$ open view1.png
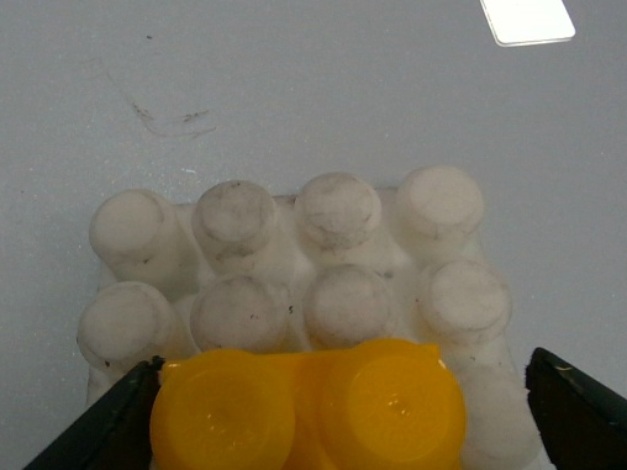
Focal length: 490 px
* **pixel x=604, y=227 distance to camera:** 188 mm
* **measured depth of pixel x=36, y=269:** 173 mm
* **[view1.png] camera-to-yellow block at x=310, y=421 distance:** 91 mm
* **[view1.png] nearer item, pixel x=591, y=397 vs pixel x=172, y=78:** pixel x=591, y=397
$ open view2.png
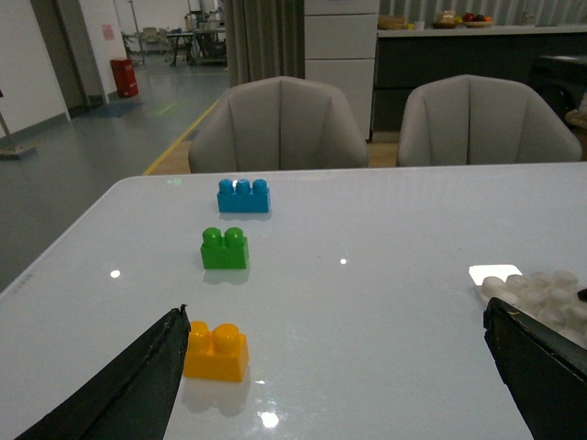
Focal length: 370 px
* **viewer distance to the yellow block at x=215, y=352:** 366 mm
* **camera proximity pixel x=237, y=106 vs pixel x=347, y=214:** pixel x=347, y=214
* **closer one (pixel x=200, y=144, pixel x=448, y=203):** pixel x=448, y=203
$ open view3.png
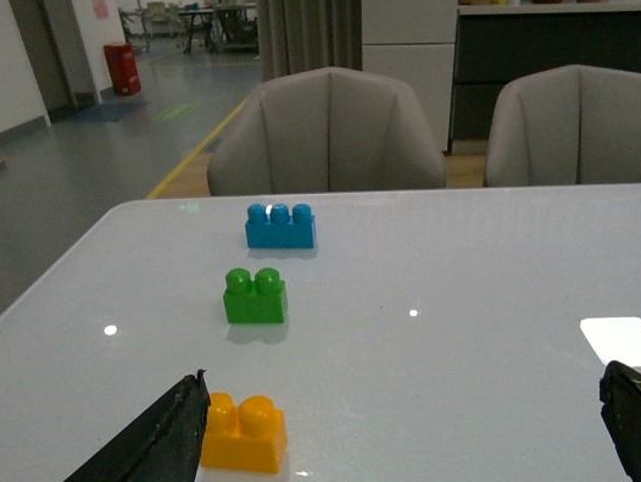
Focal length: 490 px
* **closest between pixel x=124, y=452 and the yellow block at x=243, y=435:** pixel x=124, y=452
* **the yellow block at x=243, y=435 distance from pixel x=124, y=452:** 310 mm
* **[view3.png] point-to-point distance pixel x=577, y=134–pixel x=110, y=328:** 947 mm
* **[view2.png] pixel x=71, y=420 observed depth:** 63 mm
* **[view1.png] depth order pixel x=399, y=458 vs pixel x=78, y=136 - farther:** pixel x=78, y=136
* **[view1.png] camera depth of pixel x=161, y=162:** 194 mm
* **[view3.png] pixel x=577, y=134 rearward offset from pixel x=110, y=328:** 431 mm
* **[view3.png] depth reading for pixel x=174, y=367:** 498 mm
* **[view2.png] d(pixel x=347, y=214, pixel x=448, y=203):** 209 mm
